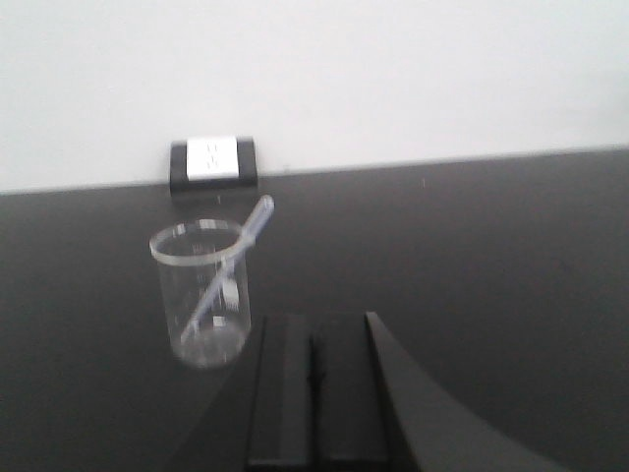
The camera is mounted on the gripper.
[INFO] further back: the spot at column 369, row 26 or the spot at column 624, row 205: The spot at column 369, row 26.
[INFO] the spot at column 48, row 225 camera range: 72 centimetres.
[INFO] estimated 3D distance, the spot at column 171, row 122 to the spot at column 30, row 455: 64 centimetres.
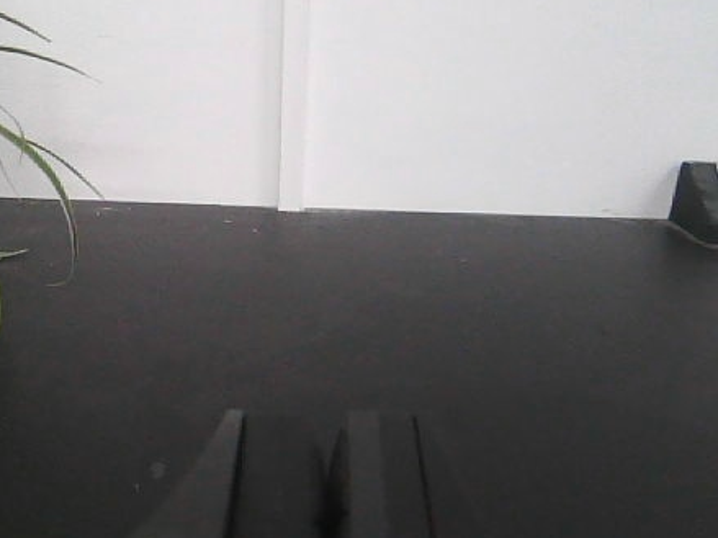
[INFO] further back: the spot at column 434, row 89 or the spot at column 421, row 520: The spot at column 434, row 89.
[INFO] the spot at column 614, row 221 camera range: 90 centimetres.
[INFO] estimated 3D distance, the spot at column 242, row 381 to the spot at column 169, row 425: 6 centimetres.
